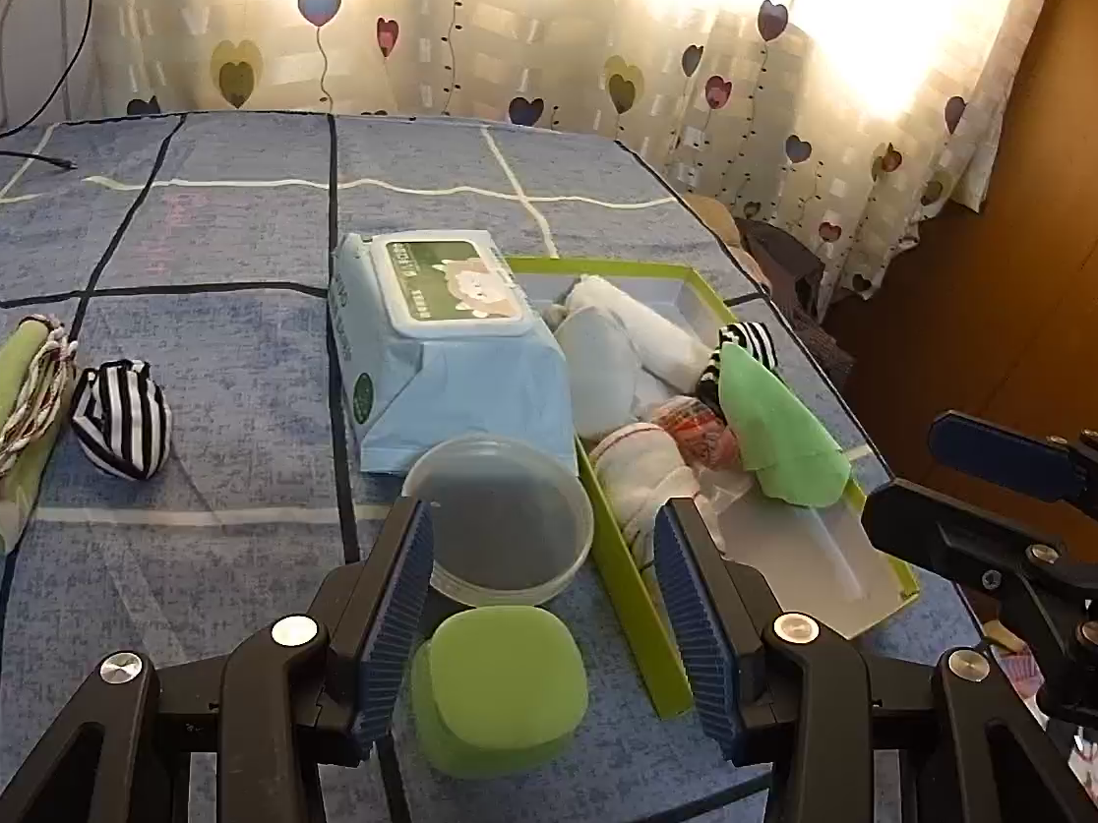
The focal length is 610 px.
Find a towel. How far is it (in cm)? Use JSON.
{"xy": [646, 472], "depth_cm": 25.7}
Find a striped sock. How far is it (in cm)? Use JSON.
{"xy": [122, 418], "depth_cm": 22.8}
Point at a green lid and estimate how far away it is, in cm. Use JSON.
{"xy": [499, 688], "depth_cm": 15.9}
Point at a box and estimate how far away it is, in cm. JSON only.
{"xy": [632, 575], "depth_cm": 23.3}
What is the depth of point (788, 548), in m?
0.30
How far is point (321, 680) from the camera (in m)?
0.07
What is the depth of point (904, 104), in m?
0.78
